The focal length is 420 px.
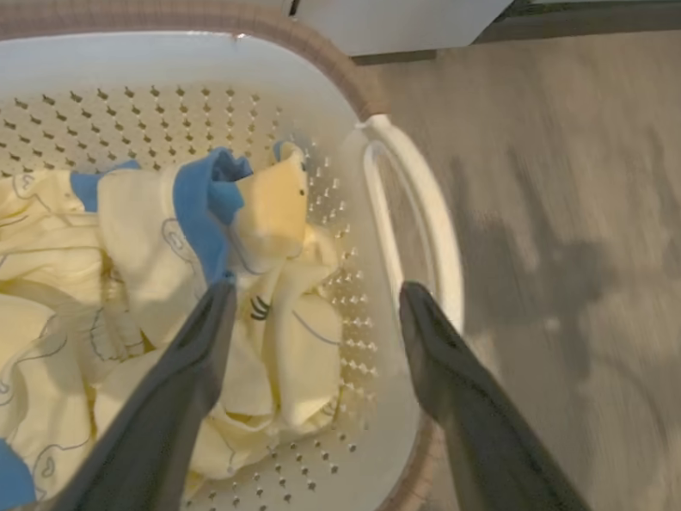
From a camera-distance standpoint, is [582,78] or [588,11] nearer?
[588,11]

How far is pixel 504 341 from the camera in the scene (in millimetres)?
378

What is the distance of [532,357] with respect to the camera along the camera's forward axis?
385mm

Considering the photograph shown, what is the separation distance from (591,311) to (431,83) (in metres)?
0.261

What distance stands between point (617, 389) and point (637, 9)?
35.1 cm

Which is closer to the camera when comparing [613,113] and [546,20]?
[546,20]

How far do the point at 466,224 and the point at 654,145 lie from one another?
26.6 centimetres

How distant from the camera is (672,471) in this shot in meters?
0.420

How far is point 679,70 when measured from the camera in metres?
0.494

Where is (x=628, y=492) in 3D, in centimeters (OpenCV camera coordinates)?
(26.6, 22.0, 40.1)

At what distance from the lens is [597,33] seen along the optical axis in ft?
1.460

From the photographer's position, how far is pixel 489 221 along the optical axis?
0.384 metres

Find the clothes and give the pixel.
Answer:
(133, 252)

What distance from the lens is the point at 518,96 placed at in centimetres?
41.0

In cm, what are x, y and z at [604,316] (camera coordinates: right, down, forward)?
(25.1, 5.8, 41.4)

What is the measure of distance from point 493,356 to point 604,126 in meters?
0.274

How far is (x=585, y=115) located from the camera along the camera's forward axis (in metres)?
0.435
